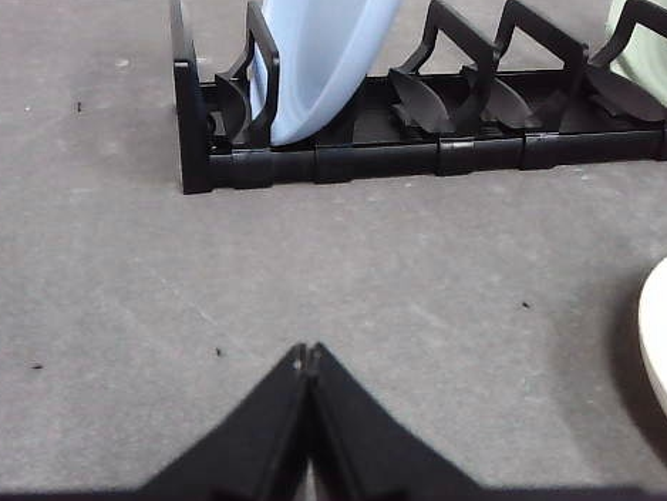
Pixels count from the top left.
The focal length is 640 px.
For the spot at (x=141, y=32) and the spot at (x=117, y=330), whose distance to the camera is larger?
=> The spot at (x=141, y=32).
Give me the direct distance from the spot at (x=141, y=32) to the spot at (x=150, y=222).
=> 297 millimeters.
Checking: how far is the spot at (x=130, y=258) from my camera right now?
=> 319 millimeters.
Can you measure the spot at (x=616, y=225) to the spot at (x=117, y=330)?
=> 279 millimeters.
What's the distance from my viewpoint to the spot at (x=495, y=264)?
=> 340 millimeters.
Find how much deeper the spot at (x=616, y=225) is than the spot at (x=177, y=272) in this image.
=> 64 millimeters.
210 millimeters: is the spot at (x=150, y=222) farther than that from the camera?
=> Yes.
